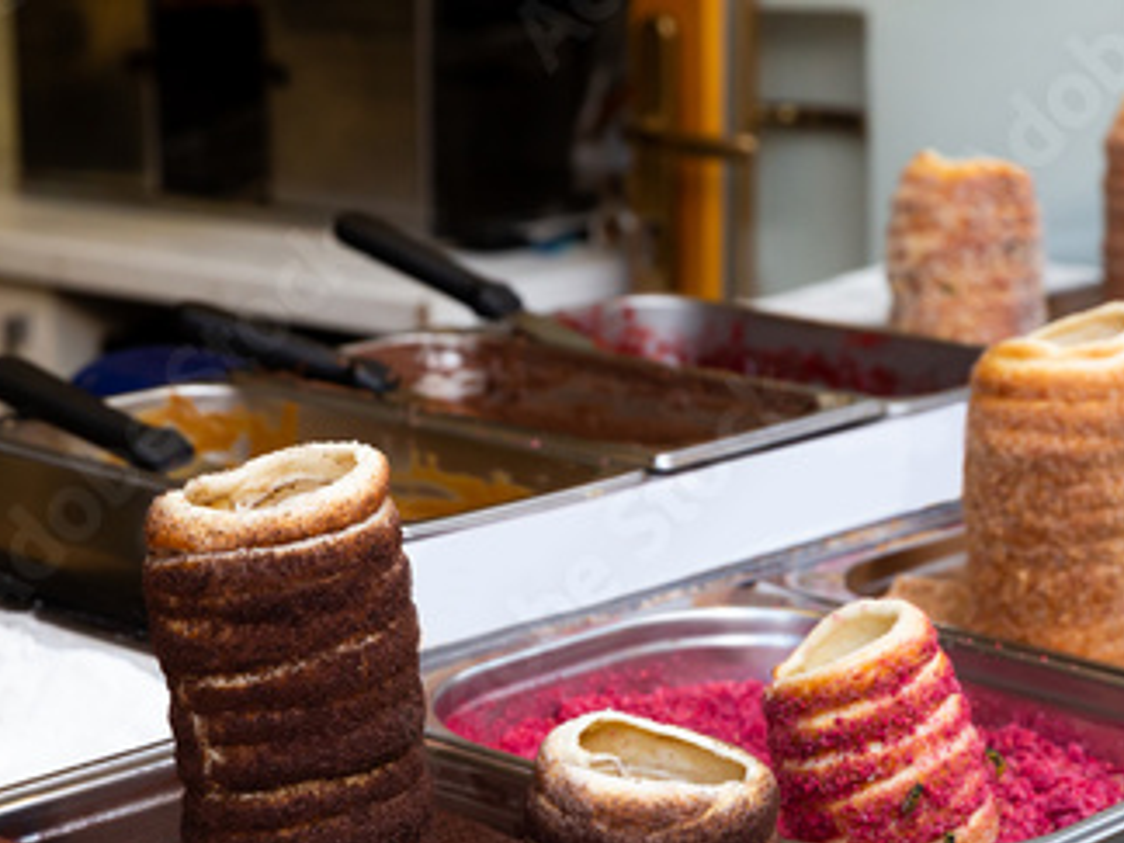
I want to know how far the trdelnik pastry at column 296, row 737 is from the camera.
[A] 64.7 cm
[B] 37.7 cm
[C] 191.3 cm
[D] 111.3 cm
[D] 111.3 cm
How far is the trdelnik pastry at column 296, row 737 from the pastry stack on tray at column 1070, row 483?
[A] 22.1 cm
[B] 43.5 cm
[B] 43.5 cm
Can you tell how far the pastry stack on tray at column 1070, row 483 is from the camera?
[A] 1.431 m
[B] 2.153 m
[A] 1.431 m
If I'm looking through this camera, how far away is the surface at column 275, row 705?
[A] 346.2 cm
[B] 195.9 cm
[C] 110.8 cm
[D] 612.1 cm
[C] 110.8 cm
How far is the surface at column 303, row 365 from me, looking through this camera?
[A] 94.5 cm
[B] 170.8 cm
[B] 170.8 cm
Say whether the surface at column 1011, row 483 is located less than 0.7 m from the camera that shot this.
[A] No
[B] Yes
[A] No
